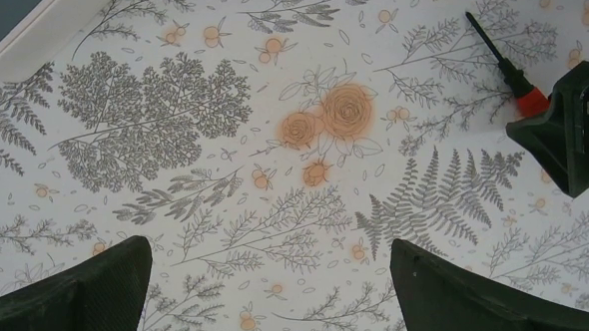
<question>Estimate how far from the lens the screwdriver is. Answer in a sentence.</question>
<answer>The estimated depth of the screwdriver from the camera is 31.4 centimetres.</answer>
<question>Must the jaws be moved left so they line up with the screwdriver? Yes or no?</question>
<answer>No</answer>
